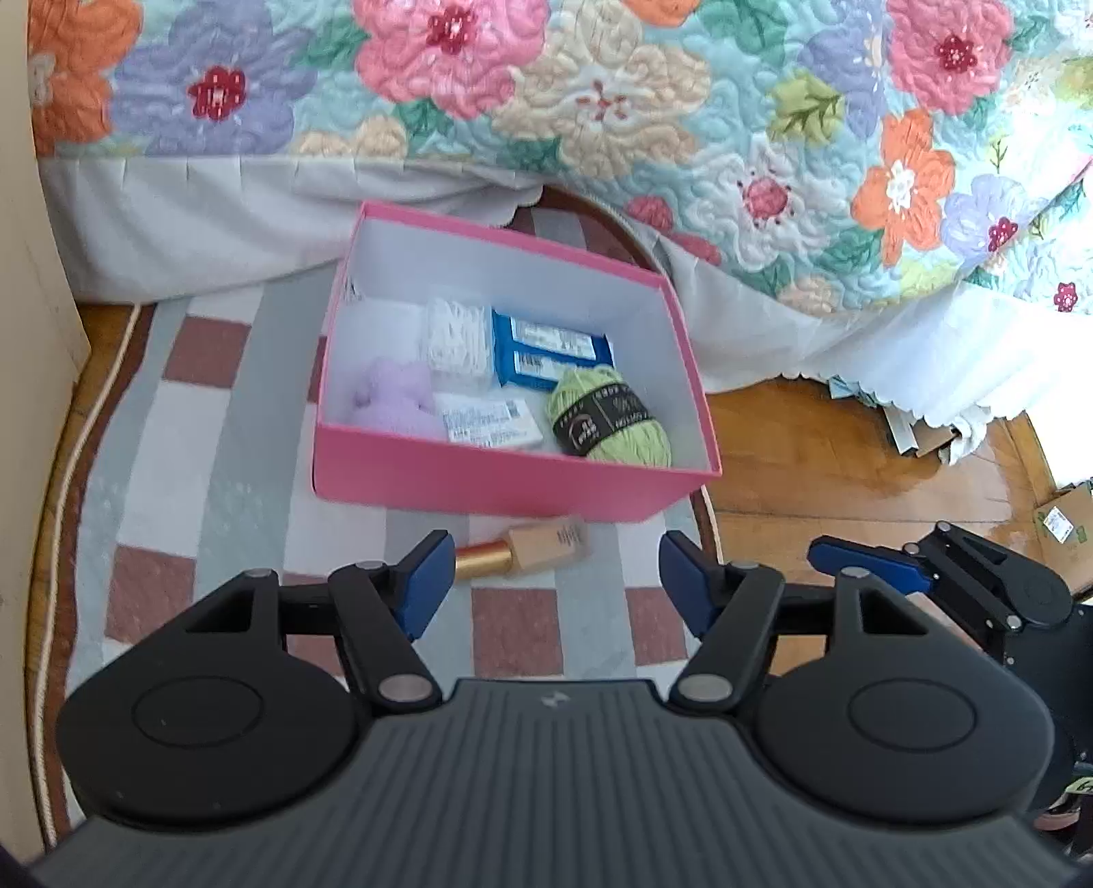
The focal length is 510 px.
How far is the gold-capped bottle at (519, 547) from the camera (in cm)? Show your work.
Actual size ≈ 3.7 cm
Edges: (515, 524), (524, 574)
Size in pixels = √((524 − 515)² + (574 − 524)²) = 51 px
Depth = focal length × actual size ÷ size in pixels = 510 × 3.7 ÷ 51 = 37.0 cm
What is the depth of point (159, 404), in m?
0.312
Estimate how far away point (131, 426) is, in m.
0.293
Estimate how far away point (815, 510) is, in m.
0.594
